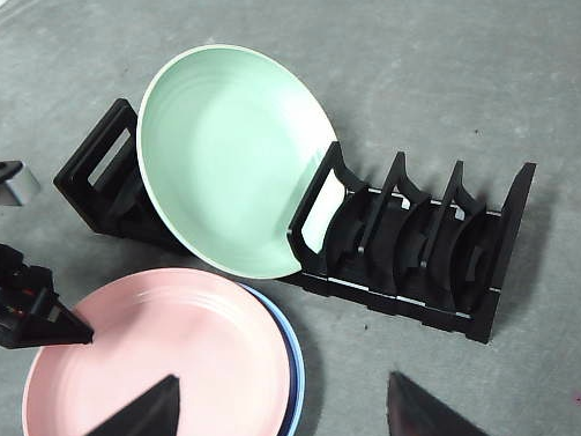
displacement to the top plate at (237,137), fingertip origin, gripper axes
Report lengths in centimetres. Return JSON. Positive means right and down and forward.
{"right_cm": -3.8, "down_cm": -1.1, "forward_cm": 36.7}

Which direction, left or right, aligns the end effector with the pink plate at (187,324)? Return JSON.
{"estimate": "left"}

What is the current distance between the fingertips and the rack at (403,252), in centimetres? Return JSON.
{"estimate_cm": 33.9}

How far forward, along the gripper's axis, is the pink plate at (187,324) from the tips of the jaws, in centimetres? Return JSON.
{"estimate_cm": 30.3}

